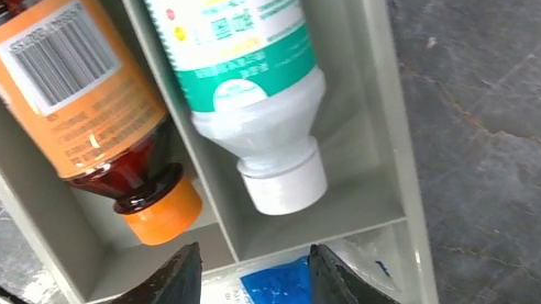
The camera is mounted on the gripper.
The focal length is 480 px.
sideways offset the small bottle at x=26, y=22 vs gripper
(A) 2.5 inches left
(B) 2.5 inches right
A
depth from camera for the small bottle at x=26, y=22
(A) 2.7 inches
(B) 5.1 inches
B
